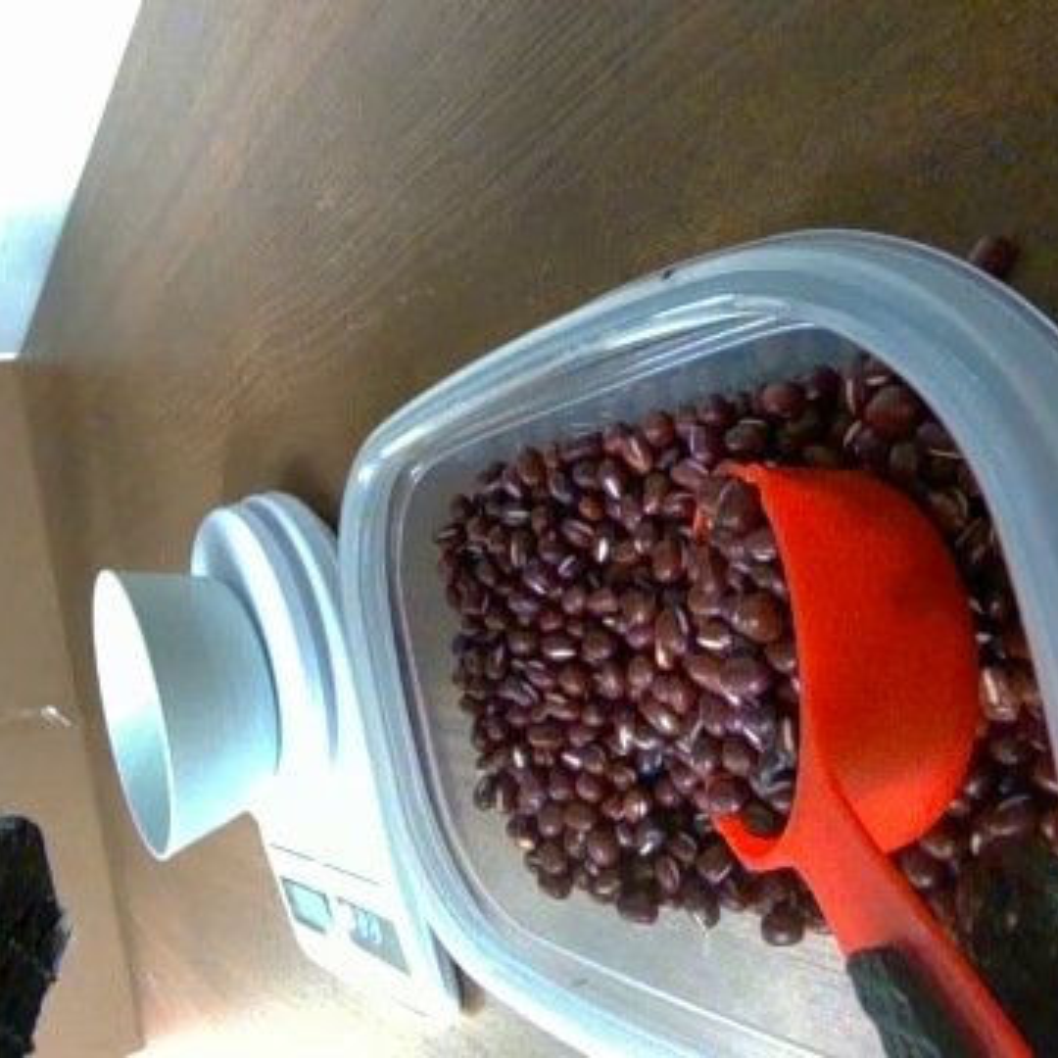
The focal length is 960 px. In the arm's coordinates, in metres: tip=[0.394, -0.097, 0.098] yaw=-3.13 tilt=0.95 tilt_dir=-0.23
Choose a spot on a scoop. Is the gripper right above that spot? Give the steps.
Scoop: pixel (874, 586)
Where the gripper would land: (786, 764)
Offset right in the picture ~ 0.000 m
Offset up in the picture ~ 0.020 m
Picture right, in the arm's axes = (cos(yaw), sin(yaw)) = (cos(-3.13), sin(-3.13)) = (-1.000, -0.012)
Picture up, in the arm's axes = (-sin(yaw), cos(yaw)) = (0.012, -1.000)
Move = offset right * picture right + offset up * picture up = 0.000 * (-1.000, -0.012) + 0.020 * (0.012, -1.000) = (0.000, -0.020) m
New position = tip + move = (0.394, -0.097) + (0.000, -0.020) = (0.394, -0.117) m
Distance to move = sqrt(0.000**2 + (-0.020)**2) = 0.02000 m
Lined up (within 0.02 m)? 0.02000 >= 0.02, so no
